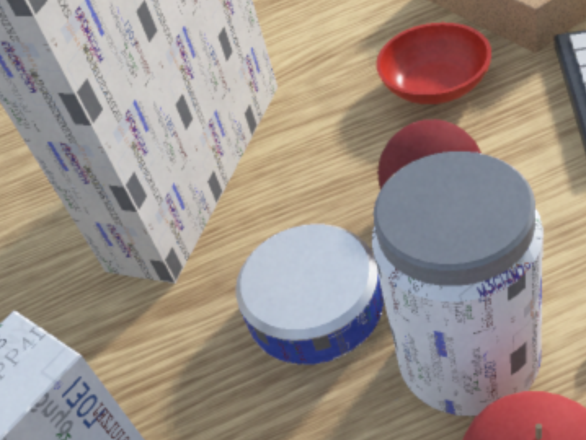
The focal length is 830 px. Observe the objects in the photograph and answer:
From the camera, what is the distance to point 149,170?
50.2 centimetres

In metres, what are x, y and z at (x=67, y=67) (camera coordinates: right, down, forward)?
(-0.114, -0.077, 0.421)

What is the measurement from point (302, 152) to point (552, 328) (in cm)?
22.7

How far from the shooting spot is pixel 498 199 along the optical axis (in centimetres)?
36.6

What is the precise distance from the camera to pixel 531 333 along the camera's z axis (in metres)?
0.401

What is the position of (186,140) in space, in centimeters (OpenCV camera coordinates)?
(-6.9, -5.1, 53.9)

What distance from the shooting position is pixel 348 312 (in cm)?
46.0

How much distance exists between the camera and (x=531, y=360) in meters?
0.419

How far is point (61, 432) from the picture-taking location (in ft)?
0.998

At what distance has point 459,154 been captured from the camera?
0.390 metres

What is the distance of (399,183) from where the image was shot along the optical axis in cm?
38.6

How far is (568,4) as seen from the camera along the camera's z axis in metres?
0.614

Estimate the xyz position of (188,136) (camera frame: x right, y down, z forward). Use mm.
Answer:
(-68, -55, 541)
